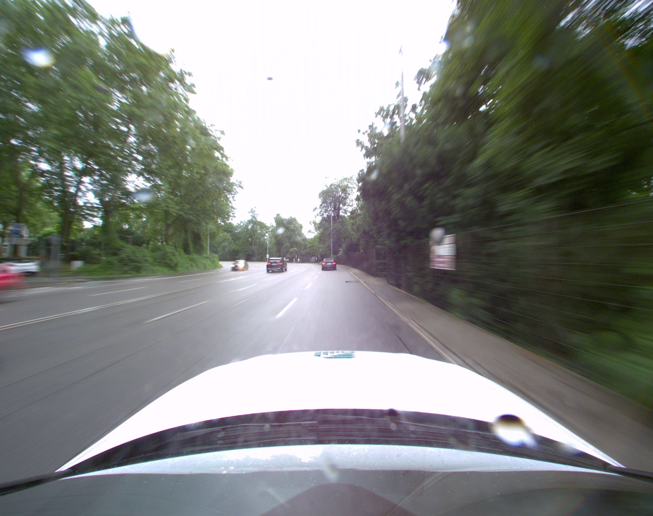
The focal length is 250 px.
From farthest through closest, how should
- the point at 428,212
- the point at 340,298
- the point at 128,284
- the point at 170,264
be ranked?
the point at 170,264 > the point at 128,284 > the point at 340,298 > the point at 428,212

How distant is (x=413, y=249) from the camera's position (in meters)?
8.92

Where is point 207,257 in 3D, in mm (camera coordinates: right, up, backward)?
(-20749, 159, -44546)

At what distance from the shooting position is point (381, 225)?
460 inches

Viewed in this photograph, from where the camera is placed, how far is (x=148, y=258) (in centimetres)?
2790

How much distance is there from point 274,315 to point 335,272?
62.0 ft

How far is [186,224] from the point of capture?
4171 cm

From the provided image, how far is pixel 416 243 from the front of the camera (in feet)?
27.8

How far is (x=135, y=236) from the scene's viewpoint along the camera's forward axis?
49.0 metres

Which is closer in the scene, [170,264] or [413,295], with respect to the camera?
[413,295]

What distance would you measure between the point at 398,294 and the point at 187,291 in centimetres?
961

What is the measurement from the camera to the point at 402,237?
985 centimetres

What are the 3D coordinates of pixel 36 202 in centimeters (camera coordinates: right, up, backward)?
(-4719, 887, -4198)

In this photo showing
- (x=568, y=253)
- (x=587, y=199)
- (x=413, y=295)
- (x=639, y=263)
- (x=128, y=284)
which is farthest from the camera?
(x=128, y=284)

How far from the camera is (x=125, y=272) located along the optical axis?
24732 mm

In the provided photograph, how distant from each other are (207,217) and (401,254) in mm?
33544

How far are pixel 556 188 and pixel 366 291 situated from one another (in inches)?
282

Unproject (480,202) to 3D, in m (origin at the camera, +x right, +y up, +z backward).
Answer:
(3.85, 1.37, -6.20)

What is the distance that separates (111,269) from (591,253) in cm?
3167

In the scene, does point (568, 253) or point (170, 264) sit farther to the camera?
point (170, 264)

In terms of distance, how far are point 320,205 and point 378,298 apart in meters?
45.7

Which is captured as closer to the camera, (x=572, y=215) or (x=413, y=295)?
(x=572, y=215)

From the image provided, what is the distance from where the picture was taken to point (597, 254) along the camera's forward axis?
12.5ft
